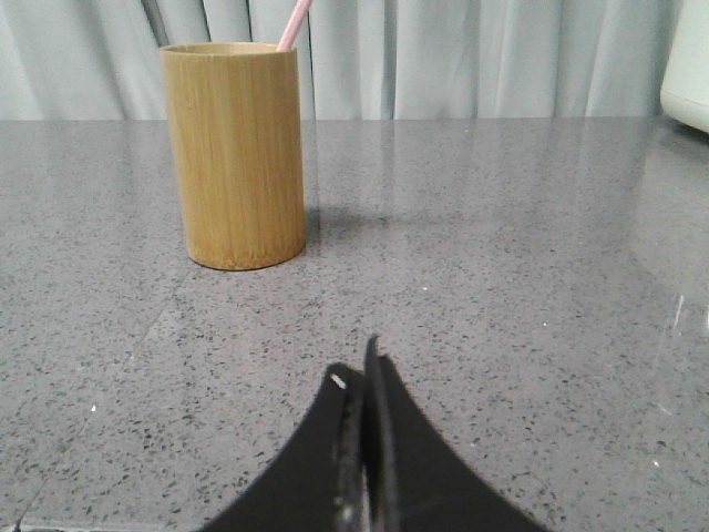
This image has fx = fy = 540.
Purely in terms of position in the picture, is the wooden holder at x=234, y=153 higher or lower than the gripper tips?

higher

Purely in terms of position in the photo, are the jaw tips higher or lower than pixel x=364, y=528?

higher

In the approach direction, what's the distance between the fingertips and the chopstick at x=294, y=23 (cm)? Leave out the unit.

23.9

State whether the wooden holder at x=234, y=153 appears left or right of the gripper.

left

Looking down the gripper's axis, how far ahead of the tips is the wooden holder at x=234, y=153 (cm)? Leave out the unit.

21.6

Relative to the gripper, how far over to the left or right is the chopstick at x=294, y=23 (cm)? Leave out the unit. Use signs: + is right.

-3.7

